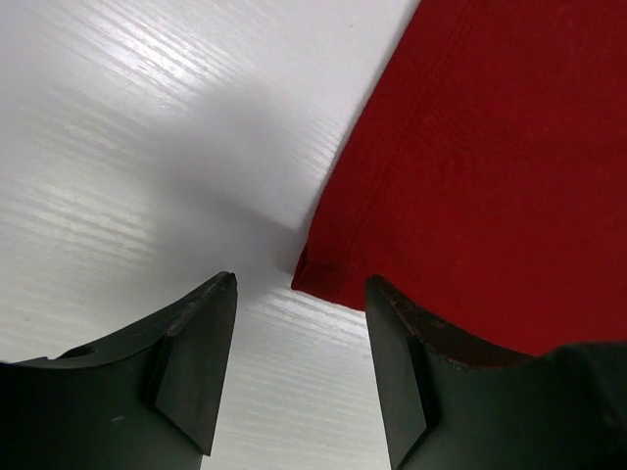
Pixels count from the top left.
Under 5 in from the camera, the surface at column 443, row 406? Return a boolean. True
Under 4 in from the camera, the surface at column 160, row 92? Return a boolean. False
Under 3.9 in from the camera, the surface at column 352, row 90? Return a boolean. False
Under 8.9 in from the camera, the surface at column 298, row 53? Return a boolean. True
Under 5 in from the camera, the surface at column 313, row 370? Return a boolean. False
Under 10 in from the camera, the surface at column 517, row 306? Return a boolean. True
